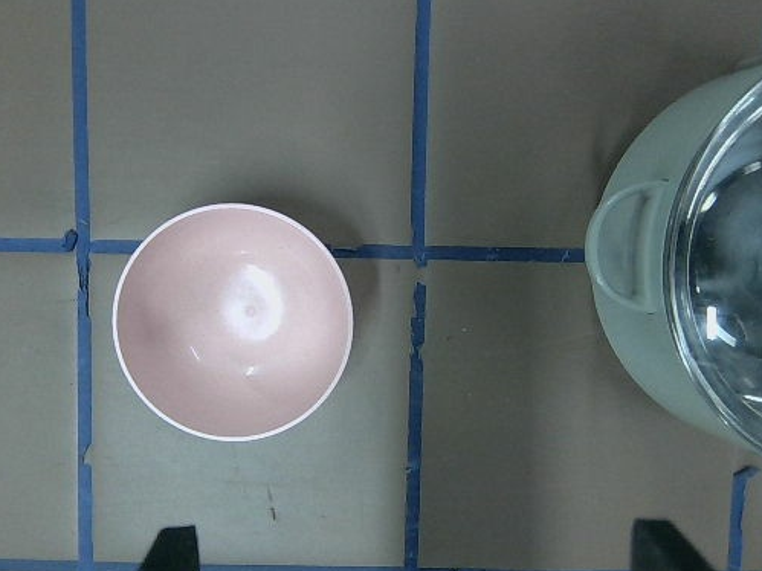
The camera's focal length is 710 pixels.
The in-plane displacement between the gripper axis and the lid near [753, 243] amounts to 24.0 cm right and 5.5 cm up.
The camera sees the lid near [753, 243] at a depth of 44.7 cm.
